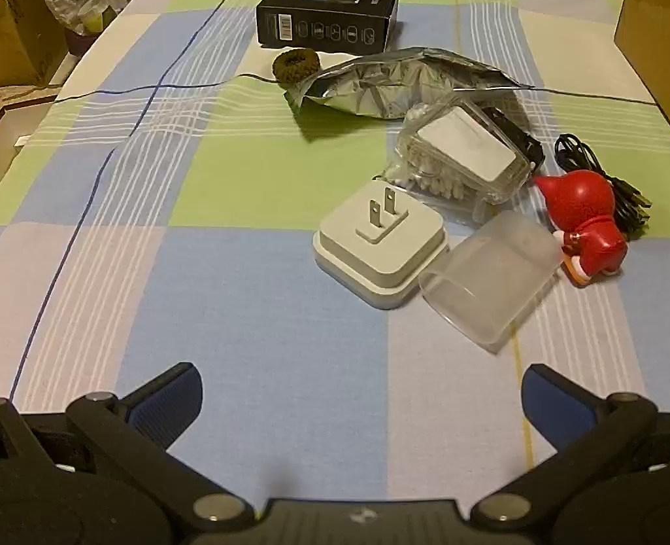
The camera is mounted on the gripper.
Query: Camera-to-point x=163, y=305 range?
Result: 28.0 centimeters
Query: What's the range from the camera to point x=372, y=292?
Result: 26.3 centimeters
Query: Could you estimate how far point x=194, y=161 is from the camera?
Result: 35.5 centimeters
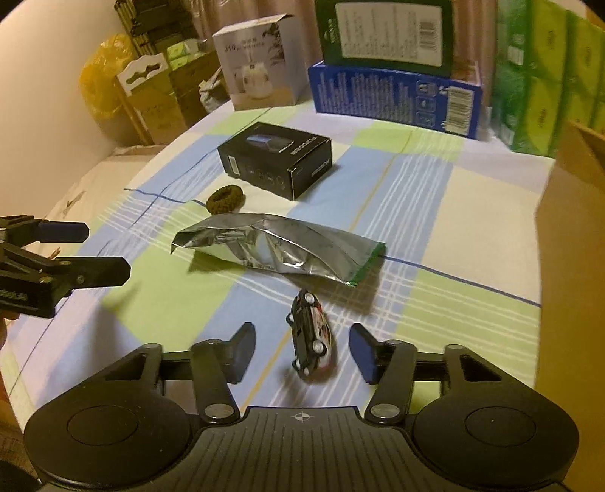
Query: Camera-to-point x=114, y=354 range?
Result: 22.6 centimeters
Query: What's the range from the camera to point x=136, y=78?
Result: 102.8 centimeters
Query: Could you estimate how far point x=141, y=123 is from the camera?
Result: 111.3 centimeters
